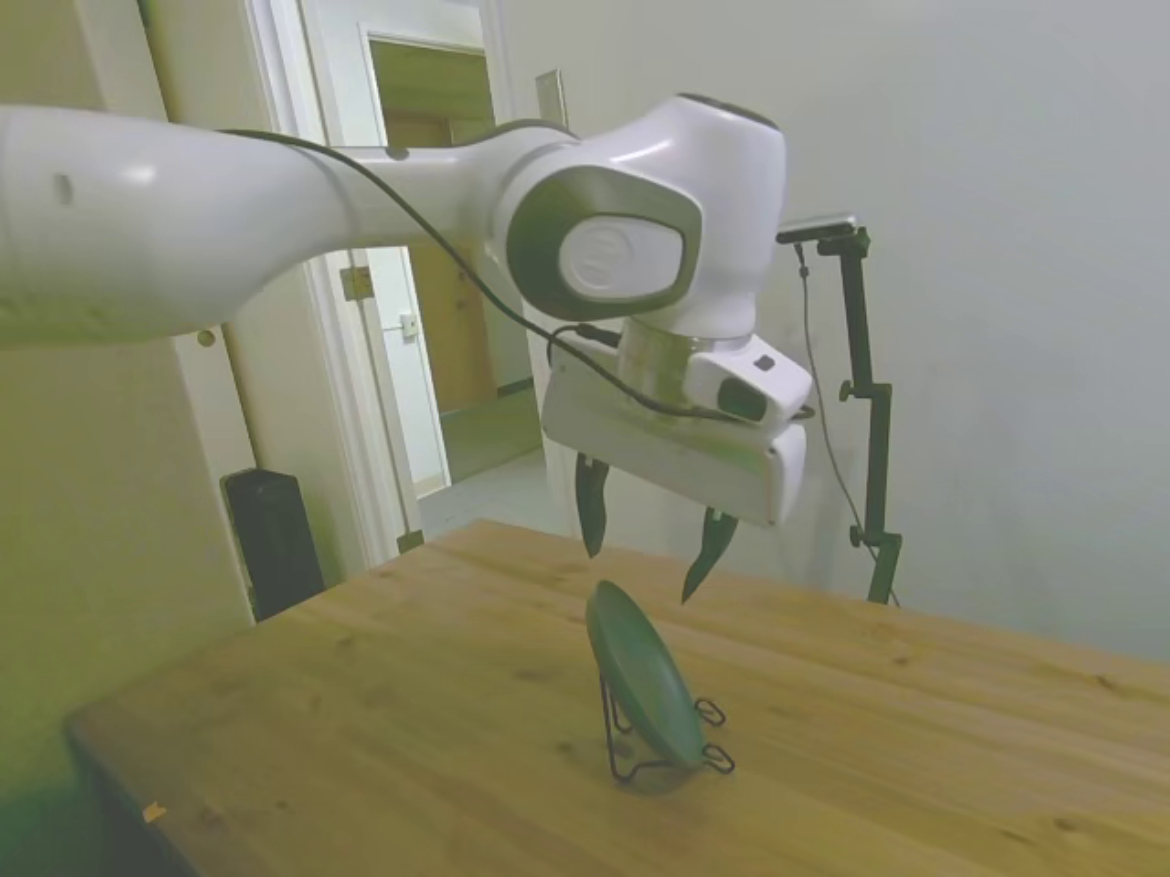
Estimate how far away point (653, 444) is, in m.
0.52
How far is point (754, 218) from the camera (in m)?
0.41
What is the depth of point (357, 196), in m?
0.44
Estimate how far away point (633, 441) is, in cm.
52.3
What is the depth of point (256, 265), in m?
0.37
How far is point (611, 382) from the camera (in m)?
0.52
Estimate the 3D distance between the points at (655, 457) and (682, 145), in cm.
21.4
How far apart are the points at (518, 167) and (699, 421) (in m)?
0.20
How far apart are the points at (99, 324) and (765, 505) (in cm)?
38.9
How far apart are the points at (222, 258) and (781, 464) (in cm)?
33.8
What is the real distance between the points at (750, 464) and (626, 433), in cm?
9.5
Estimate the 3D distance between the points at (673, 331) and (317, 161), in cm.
23.4
